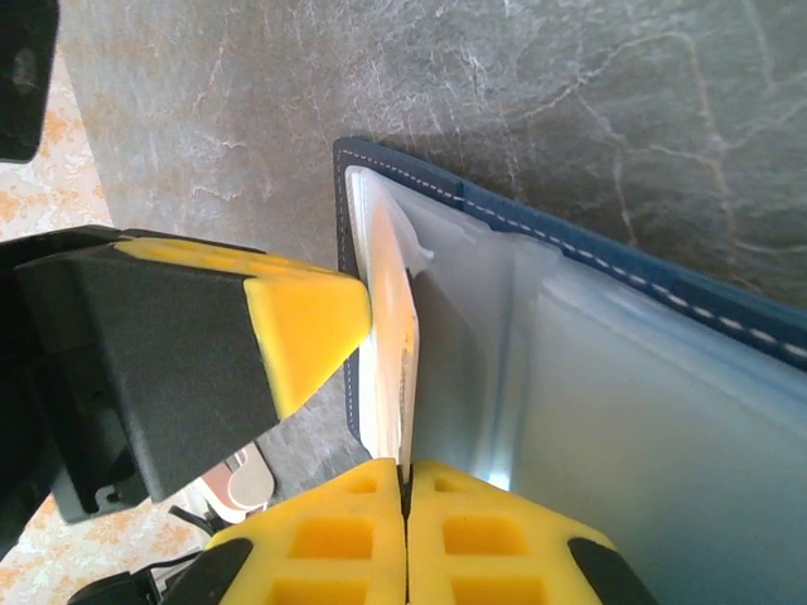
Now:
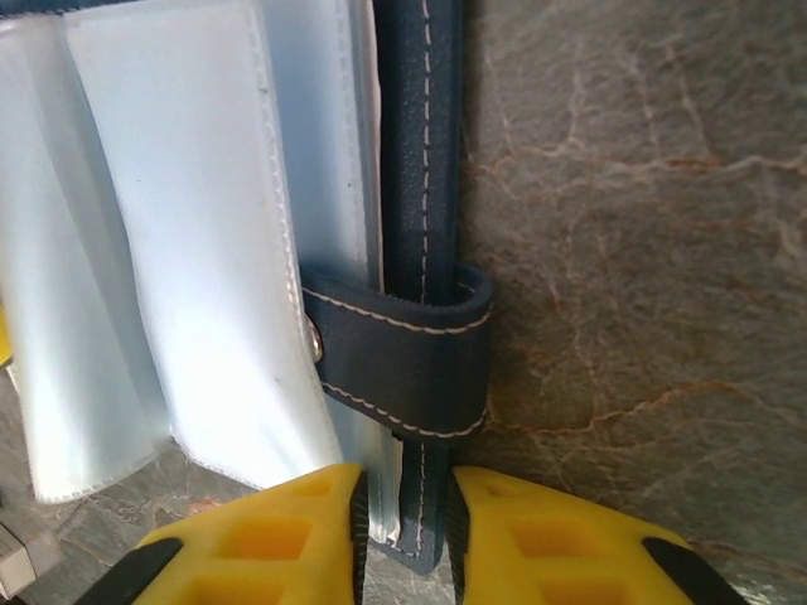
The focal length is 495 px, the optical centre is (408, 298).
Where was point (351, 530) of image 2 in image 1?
on the gripper
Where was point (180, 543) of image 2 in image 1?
on the gripper
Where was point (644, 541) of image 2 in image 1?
on the gripper
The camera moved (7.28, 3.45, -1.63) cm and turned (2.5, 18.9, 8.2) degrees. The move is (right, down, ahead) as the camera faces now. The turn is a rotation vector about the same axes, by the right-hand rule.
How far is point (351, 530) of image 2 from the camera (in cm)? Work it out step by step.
Match in image 1: it moves with the camera, so can't triangulate
Depth: about 7.4 cm
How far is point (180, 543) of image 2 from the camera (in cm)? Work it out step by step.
Match in image 1: it moves with the camera, so can't triangulate
Depth: about 6.2 cm
